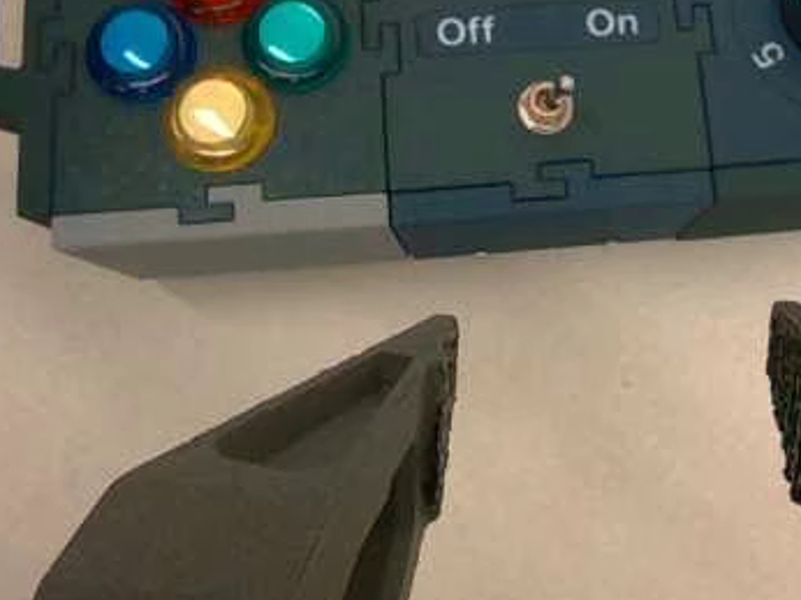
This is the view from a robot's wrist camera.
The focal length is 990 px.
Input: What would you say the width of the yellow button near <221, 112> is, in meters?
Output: 0.030 meters.
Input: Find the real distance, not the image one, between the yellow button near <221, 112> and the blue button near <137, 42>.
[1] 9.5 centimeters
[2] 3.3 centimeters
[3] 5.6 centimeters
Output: 2
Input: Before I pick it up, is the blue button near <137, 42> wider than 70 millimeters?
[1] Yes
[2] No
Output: 2
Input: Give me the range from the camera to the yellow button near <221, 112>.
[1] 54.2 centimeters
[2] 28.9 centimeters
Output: 2
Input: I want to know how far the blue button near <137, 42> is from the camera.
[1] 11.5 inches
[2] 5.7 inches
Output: 1
